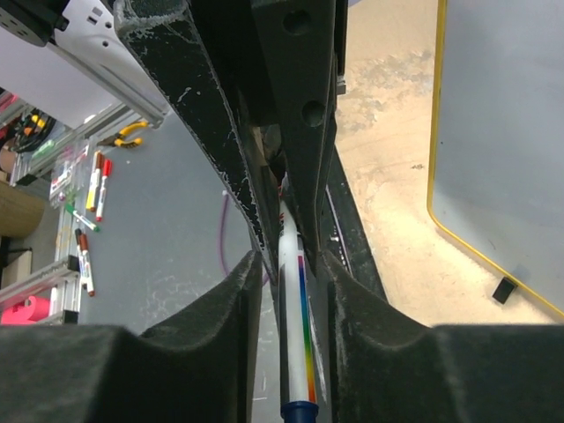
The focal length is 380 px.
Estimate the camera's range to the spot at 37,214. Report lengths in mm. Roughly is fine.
around 967 millimetres

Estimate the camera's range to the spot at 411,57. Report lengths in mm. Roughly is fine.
around 547 millimetres

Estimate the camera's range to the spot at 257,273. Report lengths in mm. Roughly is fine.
around 124 millimetres

